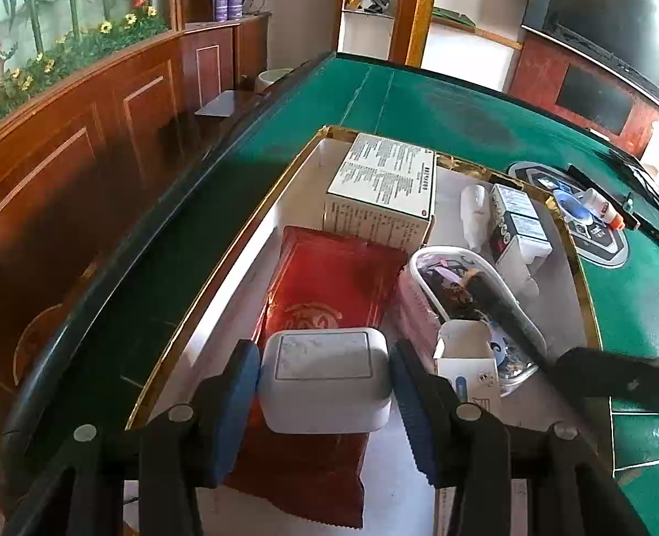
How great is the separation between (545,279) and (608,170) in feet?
1.567

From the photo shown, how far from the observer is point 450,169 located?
281 mm

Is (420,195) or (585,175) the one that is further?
(585,175)

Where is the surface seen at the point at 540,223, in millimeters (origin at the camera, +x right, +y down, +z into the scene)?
(177, -36, 241)

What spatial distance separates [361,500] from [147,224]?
0.763ft

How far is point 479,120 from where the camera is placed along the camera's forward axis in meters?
0.466

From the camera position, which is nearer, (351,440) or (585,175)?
(351,440)

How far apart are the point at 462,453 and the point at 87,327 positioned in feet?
0.697

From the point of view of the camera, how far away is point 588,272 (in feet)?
0.846

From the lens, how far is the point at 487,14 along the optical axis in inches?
44.24

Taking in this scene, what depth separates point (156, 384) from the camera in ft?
0.423

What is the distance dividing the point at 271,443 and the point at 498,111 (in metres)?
0.631

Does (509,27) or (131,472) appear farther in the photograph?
(509,27)

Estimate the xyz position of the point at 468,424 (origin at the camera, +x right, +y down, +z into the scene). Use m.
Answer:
(0.035, 0.039, 0.072)

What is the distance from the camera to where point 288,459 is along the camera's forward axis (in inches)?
4.94

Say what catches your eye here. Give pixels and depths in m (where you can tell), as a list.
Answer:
- open white carton [468, 362]: 0.132 m
- wooden wall [25, 220]
- gold-rimmed white tray [239, 242]: 0.190 m
- green felt table [655, 297]
- red foil packet [326, 286]: 0.191 m
- large white printed box [381, 187]: 0.223 m

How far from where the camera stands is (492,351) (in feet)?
0.455

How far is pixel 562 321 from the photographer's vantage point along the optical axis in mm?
189
